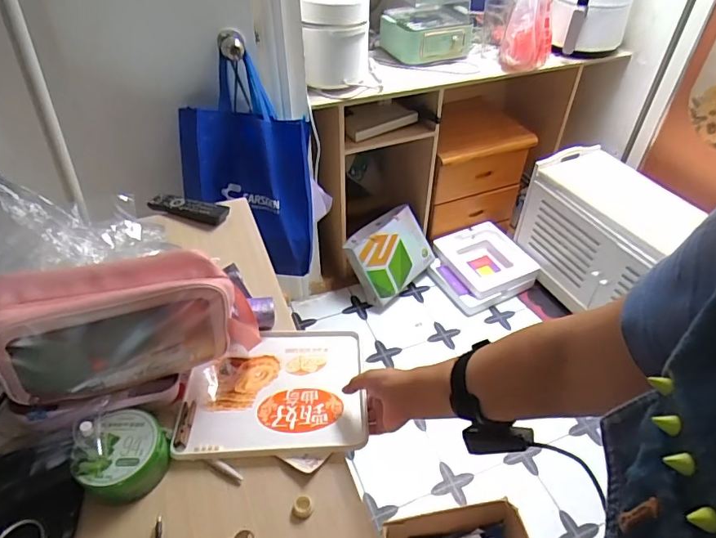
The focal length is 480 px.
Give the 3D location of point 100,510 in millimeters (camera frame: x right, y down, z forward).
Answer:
(-303, 285, 575)

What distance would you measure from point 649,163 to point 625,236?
507 mm

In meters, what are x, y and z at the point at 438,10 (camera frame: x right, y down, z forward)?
(0.240, -0.766, 1.430)

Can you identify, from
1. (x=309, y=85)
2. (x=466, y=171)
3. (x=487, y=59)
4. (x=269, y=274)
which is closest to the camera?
(x=269, y=274)

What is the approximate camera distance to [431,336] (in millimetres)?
1644

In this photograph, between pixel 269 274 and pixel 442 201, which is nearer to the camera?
pixel 269 274

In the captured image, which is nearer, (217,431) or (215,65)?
(217,431)

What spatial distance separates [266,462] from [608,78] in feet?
5.357

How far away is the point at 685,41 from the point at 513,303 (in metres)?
0.967

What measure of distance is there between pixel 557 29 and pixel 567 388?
1.363m

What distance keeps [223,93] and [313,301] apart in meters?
0.763

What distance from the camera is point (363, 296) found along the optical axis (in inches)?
69.05

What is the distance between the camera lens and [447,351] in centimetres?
160.8

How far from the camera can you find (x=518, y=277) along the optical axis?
67.53 inches

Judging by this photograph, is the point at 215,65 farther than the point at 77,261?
Yes

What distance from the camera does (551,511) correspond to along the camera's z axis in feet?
4.113

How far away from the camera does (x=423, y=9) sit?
1.422 m

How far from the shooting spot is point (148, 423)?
1.951 ft

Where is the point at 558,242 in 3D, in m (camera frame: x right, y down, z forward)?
(0.680, -0.090, 1.632)

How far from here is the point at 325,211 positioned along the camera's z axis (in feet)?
4.940

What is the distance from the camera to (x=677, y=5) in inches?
56.21

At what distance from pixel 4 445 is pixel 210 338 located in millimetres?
268

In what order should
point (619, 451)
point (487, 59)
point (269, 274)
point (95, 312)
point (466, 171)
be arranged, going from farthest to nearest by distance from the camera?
point (466, 171), point (487, 59), point (269, 274), point (95, 312), point (619, 451)
